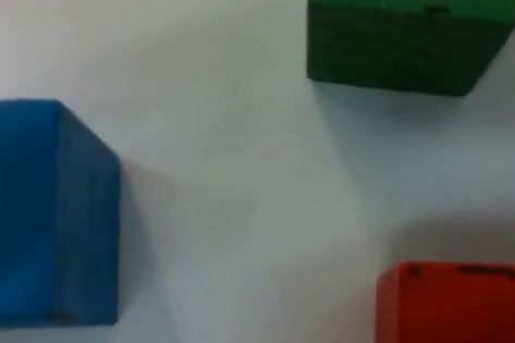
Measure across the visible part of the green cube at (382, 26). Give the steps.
Physical size ~ 4.9 cm
Edges: (307, 26), (514, 26)
Apparent size = 514 - 307 = 207 px
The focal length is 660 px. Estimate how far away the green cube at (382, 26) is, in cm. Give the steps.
Depth = focal length * physical size / apparent size = 660 * 4.9 / 207 = 15.6 cm
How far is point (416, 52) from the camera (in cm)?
17.1
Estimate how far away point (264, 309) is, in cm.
18.6
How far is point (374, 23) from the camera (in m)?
0.157
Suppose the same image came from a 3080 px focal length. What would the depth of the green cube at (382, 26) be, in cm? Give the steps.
Depth = focal length * physical size / apparent size = 3080 * 4.9 / 207 = 72.9 cm
